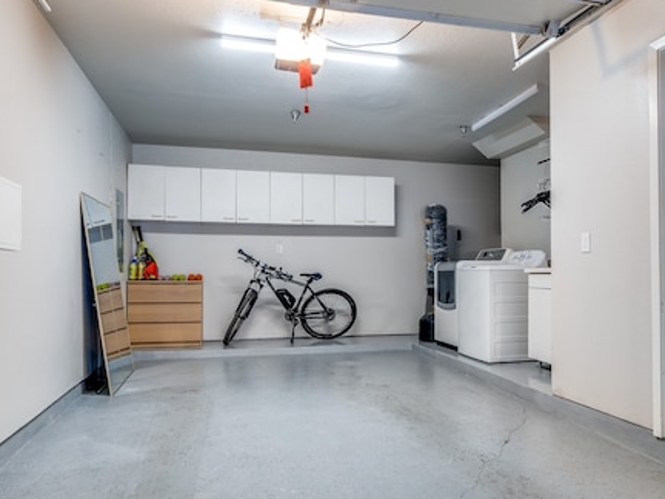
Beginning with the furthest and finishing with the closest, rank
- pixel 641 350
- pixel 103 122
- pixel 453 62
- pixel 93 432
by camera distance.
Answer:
pixel 103 122 → pixel 453 62 → pixel 93 432 → pixel 641 350

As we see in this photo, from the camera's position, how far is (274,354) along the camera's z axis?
17.9 feet

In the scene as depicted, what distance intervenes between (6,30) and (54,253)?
1331 millimetres

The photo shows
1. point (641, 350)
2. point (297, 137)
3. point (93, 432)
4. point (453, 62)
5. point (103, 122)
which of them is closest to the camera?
point (641, 350)

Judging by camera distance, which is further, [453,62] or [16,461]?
[453,62]

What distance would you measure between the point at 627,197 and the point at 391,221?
3.99 metres

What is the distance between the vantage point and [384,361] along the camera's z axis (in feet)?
16.5

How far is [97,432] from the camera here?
2893mm

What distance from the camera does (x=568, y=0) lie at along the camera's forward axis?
240 cm

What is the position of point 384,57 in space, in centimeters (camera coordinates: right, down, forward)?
(39, -139, 360)

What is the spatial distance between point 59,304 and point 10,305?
0.82 meters

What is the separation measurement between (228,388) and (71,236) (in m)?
1.60

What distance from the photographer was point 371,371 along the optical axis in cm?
448

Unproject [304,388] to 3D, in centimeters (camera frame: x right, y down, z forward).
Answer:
(-22, 110, 385)

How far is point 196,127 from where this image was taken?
5501mm

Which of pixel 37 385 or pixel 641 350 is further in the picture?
pixel 37 385

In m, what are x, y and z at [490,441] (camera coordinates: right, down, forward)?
(0.85, 1.03, 2.52)

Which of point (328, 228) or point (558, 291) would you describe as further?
point (328, 228)

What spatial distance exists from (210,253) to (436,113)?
325 centimetres

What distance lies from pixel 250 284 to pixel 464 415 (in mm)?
3625

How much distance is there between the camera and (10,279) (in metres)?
2.62

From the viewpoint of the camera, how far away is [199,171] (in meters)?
6.00

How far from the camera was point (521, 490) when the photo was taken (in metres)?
1.91
